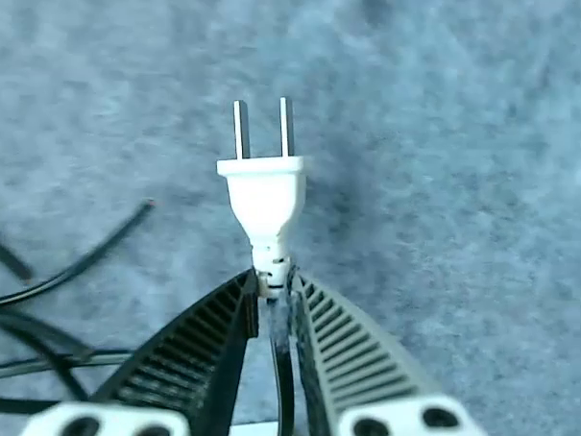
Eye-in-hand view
Operator: Which of the grey carpet at (461, 137) and point (133, 408) is at the greater distance from the camera?
A: point (133, 408)
B: the grey carpet at (461, 137)
Robot: B
Operator: Can you estimate how far the grey carpet at (461, 137) is from the white two-prong plug at (262, 190)?
A: 0.207m
B: 0.059m
C: 0.110m
Robot: B
Operator: Give me the direct distance from point (424, 118) to point (133, 408).
A: 0.101m
B: 0.170m
Robot: A
Operator: What's the camera depth reading for the white two-prong plug at (262, 190)?
A: 0.231m
B: 0.159m
C: 0.336m
D: 0.110m
Robot: D
Operator: distance from camera to point (166, 59)?
A: 0.126m
B: 0.086m
Robot: A
